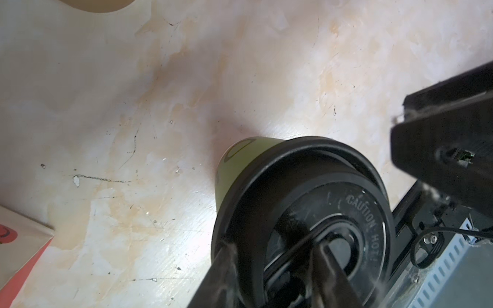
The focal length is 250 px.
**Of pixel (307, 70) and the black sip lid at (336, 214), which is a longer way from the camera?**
Pixel (307, 70)

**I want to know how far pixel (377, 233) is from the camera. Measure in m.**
About 0.107m

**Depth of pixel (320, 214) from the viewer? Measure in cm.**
About 9.8cm

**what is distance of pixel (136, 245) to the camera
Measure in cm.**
About 20.7cm

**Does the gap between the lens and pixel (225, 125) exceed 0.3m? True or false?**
False

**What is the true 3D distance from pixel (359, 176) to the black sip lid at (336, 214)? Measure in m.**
About 0.017m

